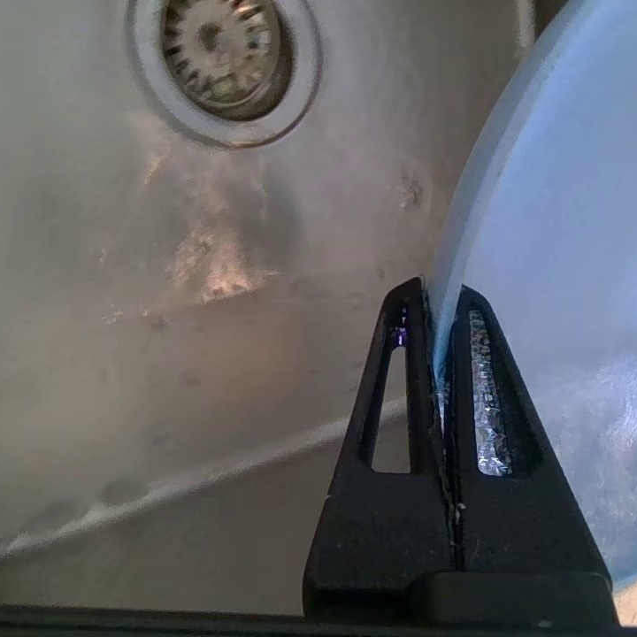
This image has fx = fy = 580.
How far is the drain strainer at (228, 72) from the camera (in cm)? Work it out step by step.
Actual size ≈ 10.8 cm
Opposite edges: (142, 72), (318, 72)
Apparent size = 318 - 142 = 176 px
Distance from the camera = focal length × actual size / apparent size = 580 × 10.8 / 176 = 35.6 cm
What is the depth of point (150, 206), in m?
0.345
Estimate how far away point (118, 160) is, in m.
0.332
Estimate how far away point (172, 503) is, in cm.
37.0
